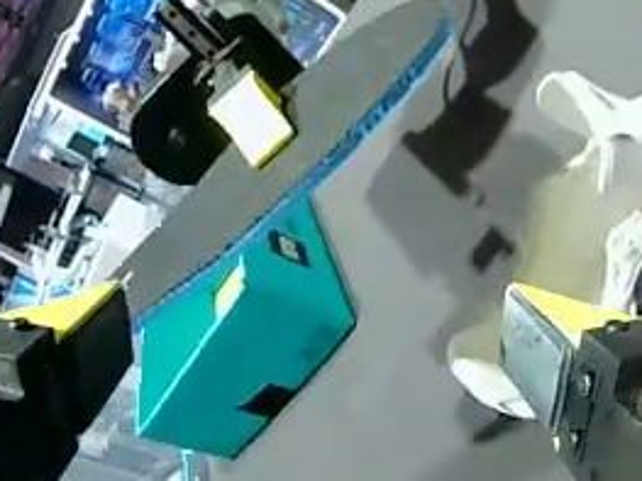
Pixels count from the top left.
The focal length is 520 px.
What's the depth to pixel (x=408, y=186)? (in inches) 23 in
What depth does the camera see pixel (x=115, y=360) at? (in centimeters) 11 cm
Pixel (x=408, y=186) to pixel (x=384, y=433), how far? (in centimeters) 28 cm
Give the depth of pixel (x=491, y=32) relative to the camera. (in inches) 21 in
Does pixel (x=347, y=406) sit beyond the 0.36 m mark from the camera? yes
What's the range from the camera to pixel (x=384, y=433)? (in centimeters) 47 cm
